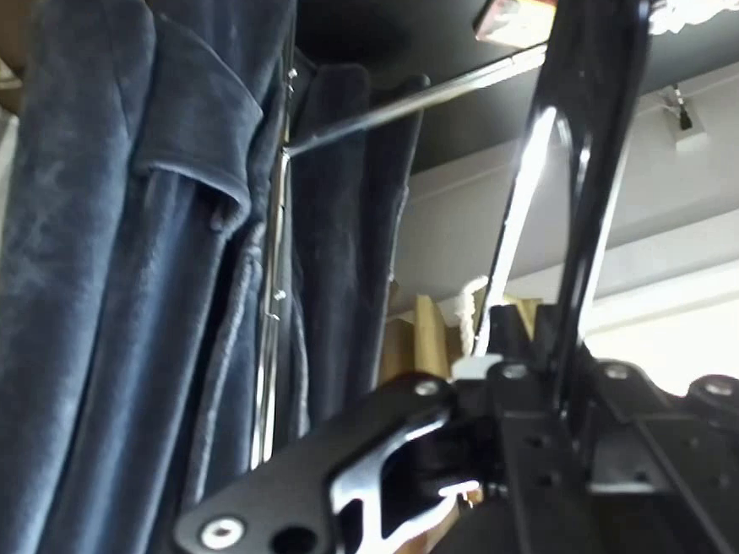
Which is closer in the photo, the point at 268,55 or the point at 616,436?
the point at 616,436

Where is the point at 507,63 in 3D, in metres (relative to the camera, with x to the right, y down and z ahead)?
(0.151, -0.233, 0.669)

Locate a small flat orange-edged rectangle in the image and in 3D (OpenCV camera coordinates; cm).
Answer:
[518,16], at (26.2, -45.6, 106.9)

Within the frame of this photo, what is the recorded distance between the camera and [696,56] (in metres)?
1.154

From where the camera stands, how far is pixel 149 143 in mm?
530

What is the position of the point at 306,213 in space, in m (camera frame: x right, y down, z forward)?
(-0.094, -0.096, 0.940)

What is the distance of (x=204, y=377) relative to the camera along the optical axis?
23.10 inches

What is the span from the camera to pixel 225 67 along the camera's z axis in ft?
2.006

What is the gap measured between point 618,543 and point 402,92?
1095 mm

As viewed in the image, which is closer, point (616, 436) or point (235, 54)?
point (616, 436)

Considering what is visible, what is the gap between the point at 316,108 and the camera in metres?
1.066

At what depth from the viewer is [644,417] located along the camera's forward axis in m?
0.101

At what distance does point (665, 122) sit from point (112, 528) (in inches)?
63.06

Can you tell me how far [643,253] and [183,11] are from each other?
1180mm

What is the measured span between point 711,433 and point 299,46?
3.730ft

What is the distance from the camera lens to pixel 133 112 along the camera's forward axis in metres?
0.526

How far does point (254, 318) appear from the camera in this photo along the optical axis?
638 mm

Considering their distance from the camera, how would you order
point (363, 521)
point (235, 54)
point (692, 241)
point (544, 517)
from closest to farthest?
1. point (544, 517)
2. point (363, 521)
3. point (235, 54)
4. point (692, 241)
